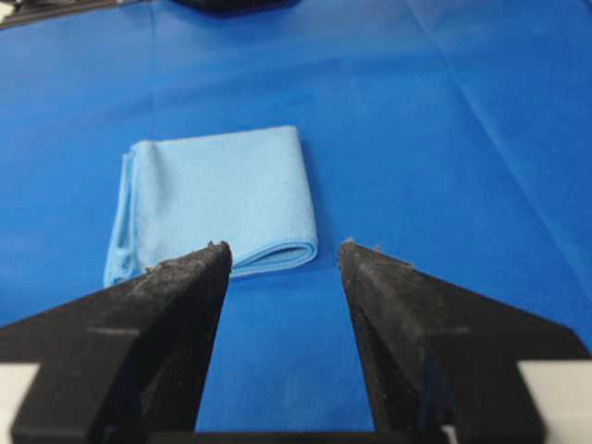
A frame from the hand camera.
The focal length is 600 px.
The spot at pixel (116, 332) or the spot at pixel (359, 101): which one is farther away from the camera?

Between the spot at pixel (116, 332) and the spot at pixel (359, 101), the greater distance from the camera belongs to the spot at pixel (359, 101).

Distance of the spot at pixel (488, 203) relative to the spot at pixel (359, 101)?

The Euclidean distance from the spot at pixel (359, 101) to the spot at pixel (488, 203) measures 17.6 cm.

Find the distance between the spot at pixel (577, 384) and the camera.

The camera's distance to the spot at pixel (577, 384) comes out to 7.7 cm.

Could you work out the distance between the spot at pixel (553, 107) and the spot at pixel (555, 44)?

Going straight from the spot at pixel (553, 107) to the spot at pixel (555, 44) covers 11.1 cm.

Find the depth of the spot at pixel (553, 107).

The camera is separated from the spot at pixel (553, 107) by 51.9 cm.

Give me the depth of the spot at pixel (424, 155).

Relative to the camera, the spot at pixel (424, 155) sits at a depth of 49.3 cm.

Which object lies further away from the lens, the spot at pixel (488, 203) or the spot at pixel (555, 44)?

Comparing how far the spot at pixel (488, 203) and the spot at pixel (555, 44) are from the camera, the farther is the spot at pixel (555, 44).

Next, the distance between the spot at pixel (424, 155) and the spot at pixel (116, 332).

The estimated distance from the spot at pixel (116, 332) to the spot at pixel (424, 155) is 43.2 cm.

